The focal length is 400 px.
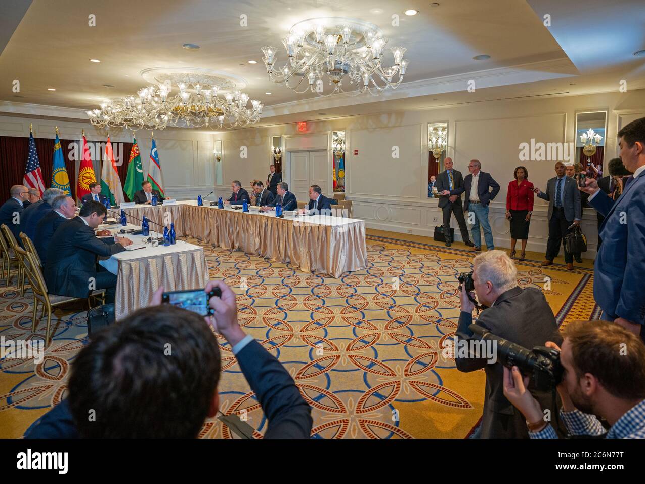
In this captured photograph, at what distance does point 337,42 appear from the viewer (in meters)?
4.38

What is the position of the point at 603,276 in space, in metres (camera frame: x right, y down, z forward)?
(1.50, 0.19, 2.15)

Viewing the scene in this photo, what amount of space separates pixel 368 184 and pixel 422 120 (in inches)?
80.1

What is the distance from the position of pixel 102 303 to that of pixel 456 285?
427cm

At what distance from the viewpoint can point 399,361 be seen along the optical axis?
3308 mm

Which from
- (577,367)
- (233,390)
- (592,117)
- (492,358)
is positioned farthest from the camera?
(592,117)

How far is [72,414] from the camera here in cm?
68

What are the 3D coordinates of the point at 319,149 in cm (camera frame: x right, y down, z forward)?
(-7, -256, 1106)

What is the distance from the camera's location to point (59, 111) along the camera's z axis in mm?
9932

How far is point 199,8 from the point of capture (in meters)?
3.95

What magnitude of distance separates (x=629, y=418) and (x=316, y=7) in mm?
4172

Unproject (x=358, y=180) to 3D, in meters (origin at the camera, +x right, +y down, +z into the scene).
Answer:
(0.94, -1.57, 10.31)

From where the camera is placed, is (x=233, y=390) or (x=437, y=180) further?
(x=437, y=180)

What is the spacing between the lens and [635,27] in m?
3.73

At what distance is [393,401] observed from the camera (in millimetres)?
2737

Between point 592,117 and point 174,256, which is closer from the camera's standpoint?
point 174,256

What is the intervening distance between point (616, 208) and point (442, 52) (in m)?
4.05

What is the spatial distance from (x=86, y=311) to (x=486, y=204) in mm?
6592

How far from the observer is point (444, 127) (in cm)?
857

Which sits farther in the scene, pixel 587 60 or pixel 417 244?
pixel 417 244

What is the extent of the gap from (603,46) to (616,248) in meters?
3.40

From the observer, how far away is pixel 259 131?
12731 millimetres

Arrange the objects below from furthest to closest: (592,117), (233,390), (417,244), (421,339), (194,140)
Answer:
1. (194,140)
2. (417,244)
3. (592,117)
4. (421,339)
5. (233,390)
